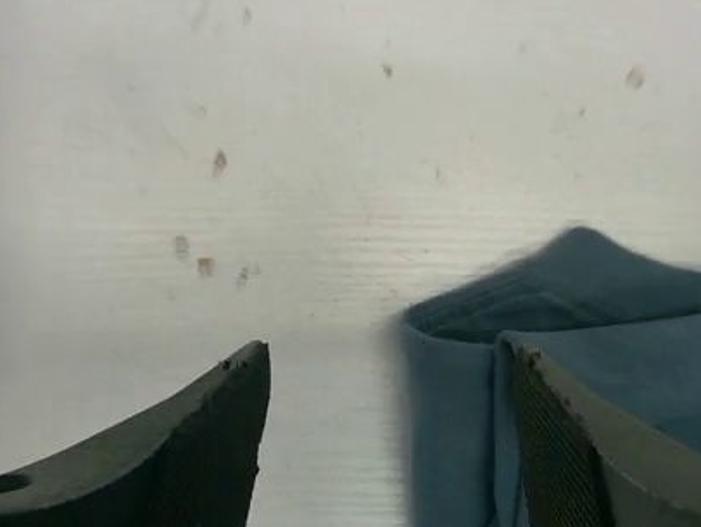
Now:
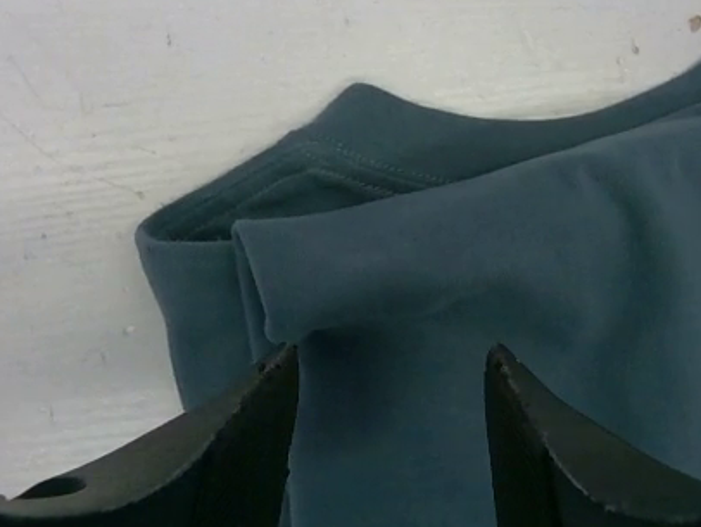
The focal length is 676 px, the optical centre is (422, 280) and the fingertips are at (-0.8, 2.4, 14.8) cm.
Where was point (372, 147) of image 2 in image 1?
[589, 280]
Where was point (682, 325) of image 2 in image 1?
out of view
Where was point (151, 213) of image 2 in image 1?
[400, 309]
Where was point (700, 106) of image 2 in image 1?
out of view
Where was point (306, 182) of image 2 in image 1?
[536, 302]
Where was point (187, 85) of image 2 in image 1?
[445, 210]
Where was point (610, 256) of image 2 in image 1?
out of view
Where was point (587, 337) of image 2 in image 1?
out of view
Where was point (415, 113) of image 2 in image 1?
[626, 256]
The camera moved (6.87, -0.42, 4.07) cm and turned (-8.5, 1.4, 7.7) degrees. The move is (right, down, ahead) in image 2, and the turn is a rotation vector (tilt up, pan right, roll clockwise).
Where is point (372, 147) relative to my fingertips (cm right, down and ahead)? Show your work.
Match in image 1: (589, 280)
Lens distortion: small
With the camera's turn undone = (589, 280) rotated by (8.5, -1.4, -7.7) degrees = (565, 158)
Disparity in x = 565 - 372 = 193 px
Pixels from centre = 565 - 422 = 143 px
Depth = (focal length × move right - pixels from centre × move ahead) / disparity = (676 × 6.87 - 143 × 4.07) / 193 = (4644.12 - 582.01) / 193 = 4062.11 / 193 = 21.0 cm
Right of the camera = (x - centre x) × depth / focal length = (372 - 422) × 21.0 / 676 = -1.6 cm
Down from the camera = (y - centre y) × depth / focal length = (147 - 280) × 21.0 / 676 = -4.1 cm
Offset = (right, down, depth) - fingertips = (-1.6, -4.1, 21.0) - (-0.8, 2.4, 14.8) = (-0.8, -6.5, 6.2) cm
Between the fingers? no
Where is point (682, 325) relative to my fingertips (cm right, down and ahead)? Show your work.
Match in image 1: out of view, so can't triangulate
Depth ≈ 19.5 cm
Right of the camera = (x - centre x) × depth / focal length = (682 - 422) × 19.5 / 676 = 7.5 cm
Down from the camera = (y - centre y) × depth / focal length = (325 - 280) × 19.5 / 676 = 1.3 cm
Offset = (right, down, depth) - fingertips = (7.5, 1.3, 19.5) - (-0.8, 2.4, 14.8) = (8.3, -1.1, 4.7) cm
Between the fingers? no
